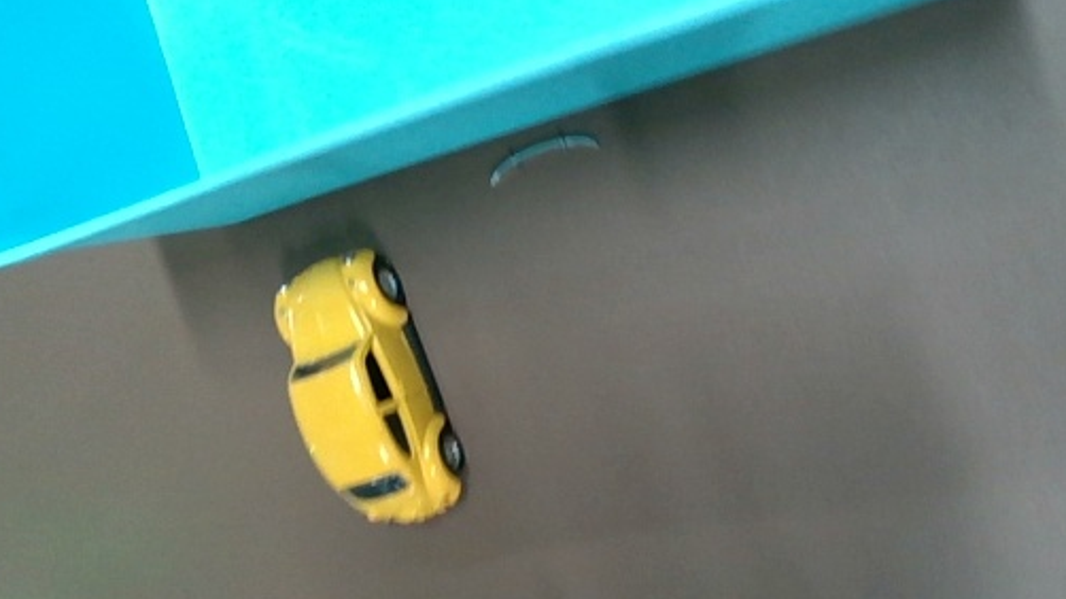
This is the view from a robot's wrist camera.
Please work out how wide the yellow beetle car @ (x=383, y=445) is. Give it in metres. 0.051 m
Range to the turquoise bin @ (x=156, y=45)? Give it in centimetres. 32.5 cm
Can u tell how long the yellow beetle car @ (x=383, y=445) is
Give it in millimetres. 105 mm
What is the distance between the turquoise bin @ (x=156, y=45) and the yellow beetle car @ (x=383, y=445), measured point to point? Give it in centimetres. 18.7 cm
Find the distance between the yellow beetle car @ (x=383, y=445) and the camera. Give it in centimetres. 29.9 cm
